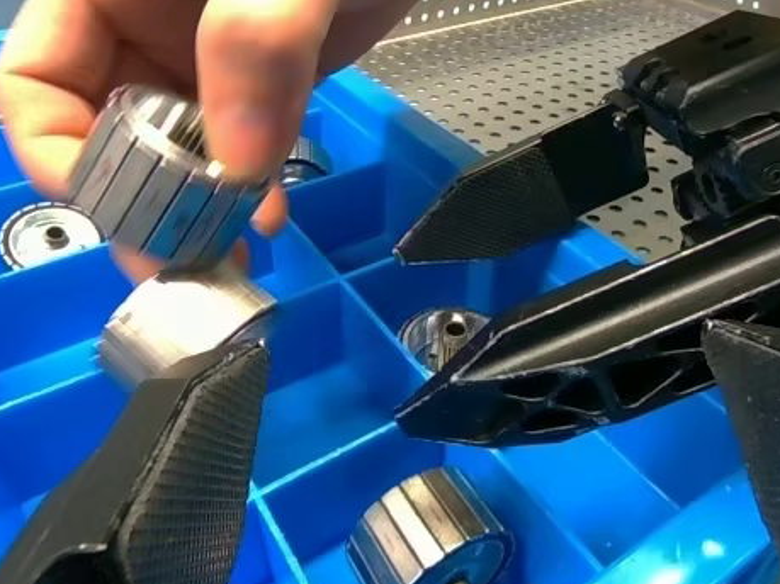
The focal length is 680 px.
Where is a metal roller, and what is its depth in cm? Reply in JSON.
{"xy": [162, 201], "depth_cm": 12.7}
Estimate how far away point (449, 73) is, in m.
0.477
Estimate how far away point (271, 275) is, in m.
0.257
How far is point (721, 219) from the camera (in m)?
0.152
